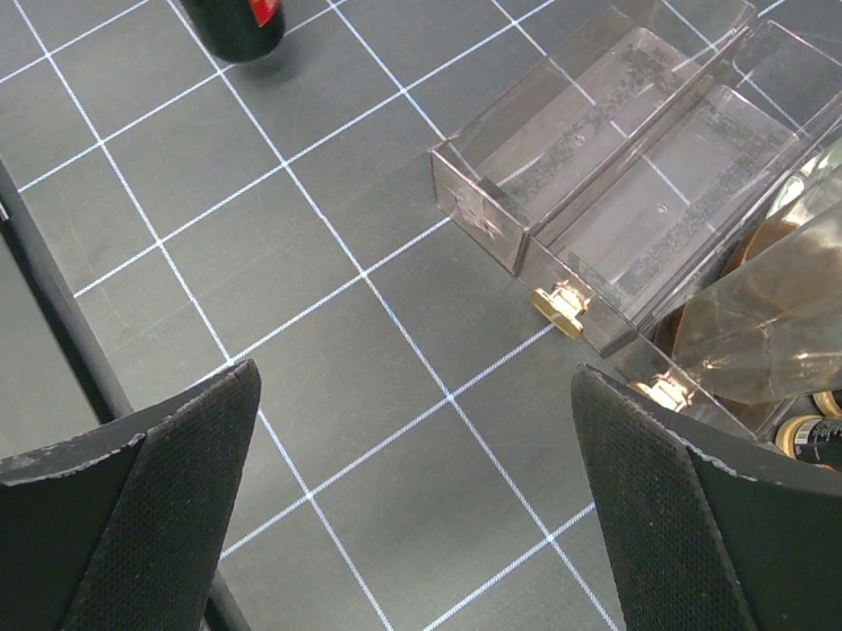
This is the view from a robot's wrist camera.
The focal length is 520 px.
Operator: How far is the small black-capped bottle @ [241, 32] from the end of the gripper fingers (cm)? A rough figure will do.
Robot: 34 cm.
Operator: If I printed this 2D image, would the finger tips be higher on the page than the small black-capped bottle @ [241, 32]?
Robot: No.
